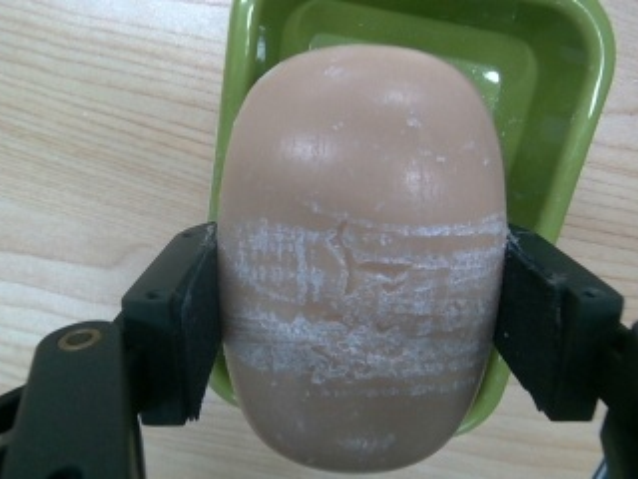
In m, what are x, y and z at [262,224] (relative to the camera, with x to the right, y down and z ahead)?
(-0.009, -0.002, 0.070)

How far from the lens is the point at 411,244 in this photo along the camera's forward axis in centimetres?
6.8

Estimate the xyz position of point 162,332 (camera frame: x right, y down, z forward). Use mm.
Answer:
(-23, 14, 64)

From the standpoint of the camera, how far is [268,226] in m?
0.07

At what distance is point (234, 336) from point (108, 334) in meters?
0.02

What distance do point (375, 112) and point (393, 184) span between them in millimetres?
11

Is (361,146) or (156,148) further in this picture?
(156,148)

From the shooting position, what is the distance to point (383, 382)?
0.07m

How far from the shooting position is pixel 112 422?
50mm

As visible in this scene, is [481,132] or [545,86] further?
[545,86]

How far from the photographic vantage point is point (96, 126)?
141mm

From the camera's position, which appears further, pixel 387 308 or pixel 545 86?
pixel 545 86

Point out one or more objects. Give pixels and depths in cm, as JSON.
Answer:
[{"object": "pinkish-beige oval soap bar", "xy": [359, 200], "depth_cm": 6.5}, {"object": "green-and-white rectangular soap dish", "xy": [565, 90], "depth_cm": 11.3}]

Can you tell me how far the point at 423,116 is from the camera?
6.5cm

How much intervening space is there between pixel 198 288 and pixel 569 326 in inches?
2.34

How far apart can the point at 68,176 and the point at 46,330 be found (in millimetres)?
61

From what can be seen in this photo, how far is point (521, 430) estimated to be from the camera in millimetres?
172

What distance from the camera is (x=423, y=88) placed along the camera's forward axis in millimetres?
66
